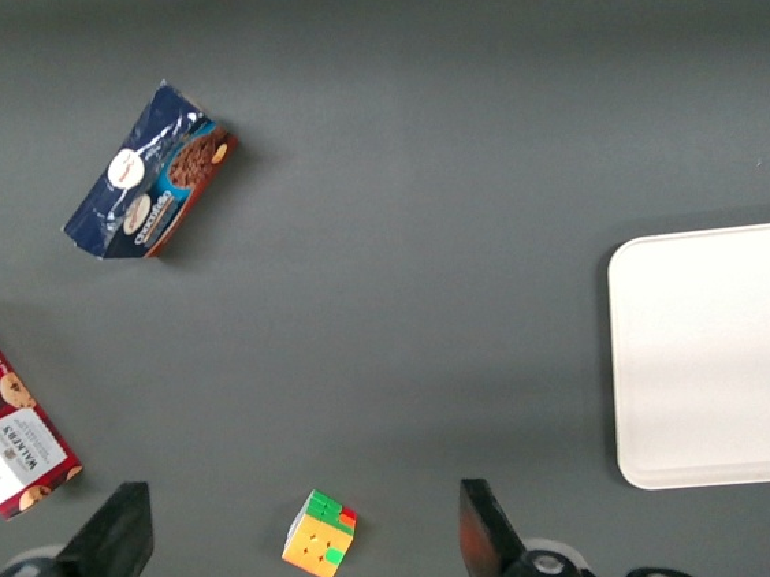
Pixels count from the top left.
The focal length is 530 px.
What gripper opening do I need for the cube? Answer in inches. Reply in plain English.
That'd be about 2.4 in.
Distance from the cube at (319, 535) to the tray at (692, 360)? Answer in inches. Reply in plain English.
About 16.5 in.
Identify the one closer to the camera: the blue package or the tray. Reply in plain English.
The blue package is closer to the camera.
